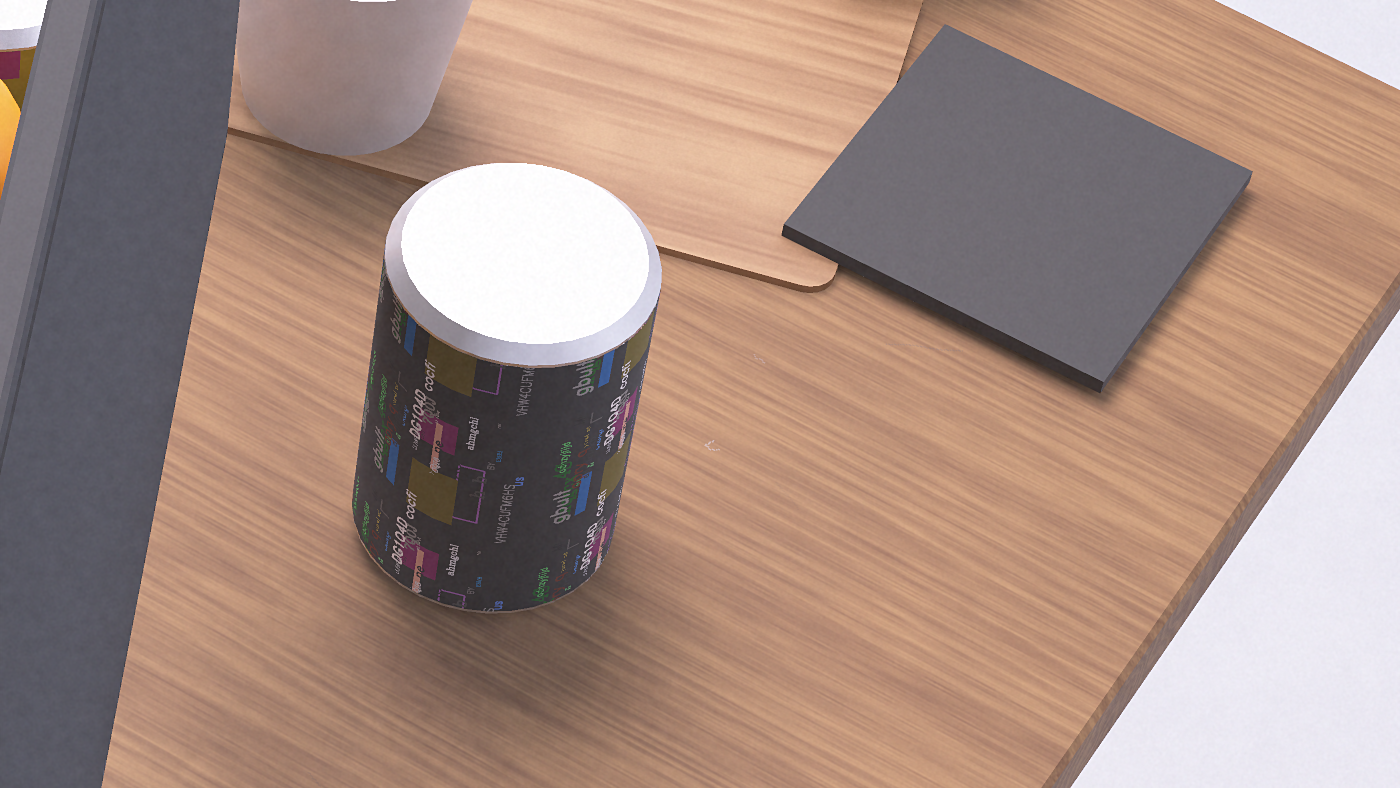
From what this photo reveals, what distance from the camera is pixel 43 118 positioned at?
2.555 ft

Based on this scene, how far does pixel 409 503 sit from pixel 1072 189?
26.7 cm

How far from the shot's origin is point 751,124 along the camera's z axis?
4.884 ft

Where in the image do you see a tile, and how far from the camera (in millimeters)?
(1019,207), 1473 millimeters

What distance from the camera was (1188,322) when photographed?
1.462 m

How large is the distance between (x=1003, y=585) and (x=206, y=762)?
0.237m

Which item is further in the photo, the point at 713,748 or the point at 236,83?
the point at 236,83

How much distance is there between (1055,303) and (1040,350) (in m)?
0.020

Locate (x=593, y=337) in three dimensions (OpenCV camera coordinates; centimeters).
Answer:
(-2.8, -1.5, 127.4)

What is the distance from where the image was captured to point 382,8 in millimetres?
1396

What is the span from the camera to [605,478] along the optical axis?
132.3cm

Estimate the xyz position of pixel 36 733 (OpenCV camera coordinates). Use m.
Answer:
(-0.122, 0.063, 0.899)

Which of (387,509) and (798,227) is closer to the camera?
(387,509)

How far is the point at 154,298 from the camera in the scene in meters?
1.071

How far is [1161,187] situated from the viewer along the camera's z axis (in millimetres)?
1488

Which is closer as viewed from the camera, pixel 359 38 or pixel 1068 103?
pixel 359 38

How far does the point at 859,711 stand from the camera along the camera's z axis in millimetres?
1343

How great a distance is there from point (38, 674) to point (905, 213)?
0.619 meters
